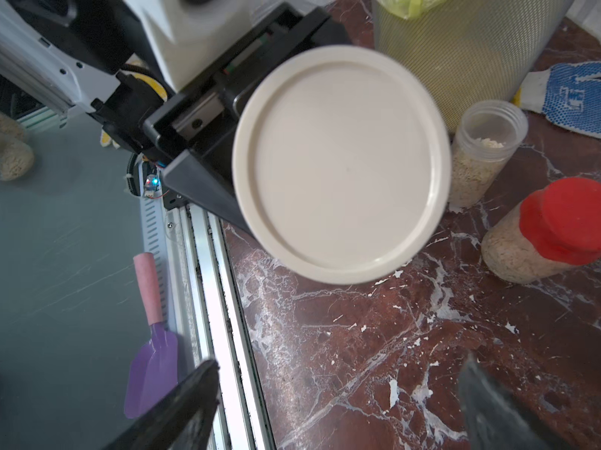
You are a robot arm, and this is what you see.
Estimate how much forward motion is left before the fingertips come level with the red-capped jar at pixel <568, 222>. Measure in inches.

About 5.1in

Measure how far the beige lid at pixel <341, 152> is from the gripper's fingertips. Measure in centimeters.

About 7.7cm

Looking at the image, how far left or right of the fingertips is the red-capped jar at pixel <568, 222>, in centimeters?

Right by 19.4cm

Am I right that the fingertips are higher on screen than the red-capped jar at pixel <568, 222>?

No

